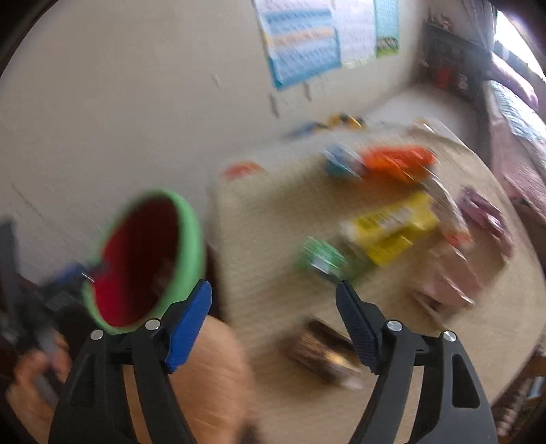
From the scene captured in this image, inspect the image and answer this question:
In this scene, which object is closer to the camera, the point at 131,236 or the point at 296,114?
the point at 131,236

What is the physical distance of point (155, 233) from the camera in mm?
384

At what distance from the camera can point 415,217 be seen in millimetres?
202

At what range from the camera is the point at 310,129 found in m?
0.769

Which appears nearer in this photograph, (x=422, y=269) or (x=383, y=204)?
(x=422, y=269)

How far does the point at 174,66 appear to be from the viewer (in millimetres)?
347

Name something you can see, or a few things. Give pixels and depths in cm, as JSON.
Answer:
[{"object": "bin", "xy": [187, 232], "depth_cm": 25.5}, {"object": "dark packet", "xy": [324, 351], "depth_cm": 16.7}, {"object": "checked table", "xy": [259, 218], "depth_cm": 28.8}]

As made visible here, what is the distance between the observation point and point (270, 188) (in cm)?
31.1

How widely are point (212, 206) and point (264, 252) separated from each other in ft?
0.395

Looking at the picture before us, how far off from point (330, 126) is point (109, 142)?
2.599 feet

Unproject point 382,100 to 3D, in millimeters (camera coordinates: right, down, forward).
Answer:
(756, -898, 1111)

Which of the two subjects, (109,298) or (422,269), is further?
(109,298)

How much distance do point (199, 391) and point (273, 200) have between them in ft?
0.827

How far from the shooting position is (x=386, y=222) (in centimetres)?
21.2

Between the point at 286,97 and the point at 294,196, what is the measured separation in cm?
55.4

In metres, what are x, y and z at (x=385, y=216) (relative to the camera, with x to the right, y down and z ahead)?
(0.136, -0.017, 0.231)

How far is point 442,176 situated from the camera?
266 millimetres

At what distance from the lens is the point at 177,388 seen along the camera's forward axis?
0.125 meters
